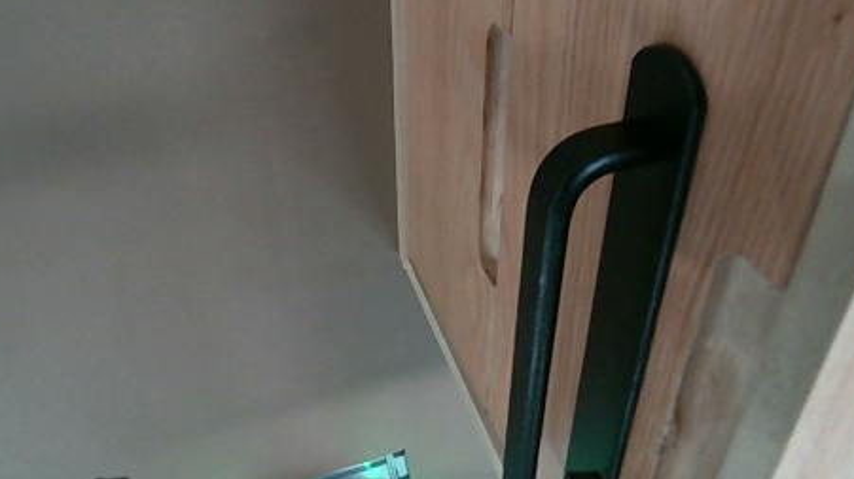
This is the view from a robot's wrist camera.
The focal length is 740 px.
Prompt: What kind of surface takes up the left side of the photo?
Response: A plain grey surface

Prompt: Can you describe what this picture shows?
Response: A black pull handle on a backing plate is mounted on light wood with recessed cutouts, next to a plain grey surface with a small shiny greenish object at the bottom edge.

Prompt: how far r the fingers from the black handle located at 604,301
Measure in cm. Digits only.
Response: 10.2

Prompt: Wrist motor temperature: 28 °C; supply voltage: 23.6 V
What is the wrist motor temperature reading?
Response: The wrist motor temperature is 28 °C.

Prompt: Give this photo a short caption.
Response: Black handle on a wooden panel

